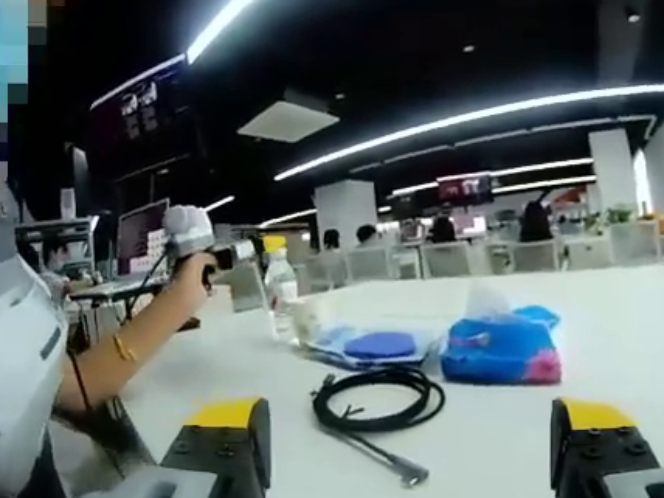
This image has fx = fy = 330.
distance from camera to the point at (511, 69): 9.5 ft
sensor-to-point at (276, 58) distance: 9.5 ft
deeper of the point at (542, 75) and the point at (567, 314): the point at (542, 75)
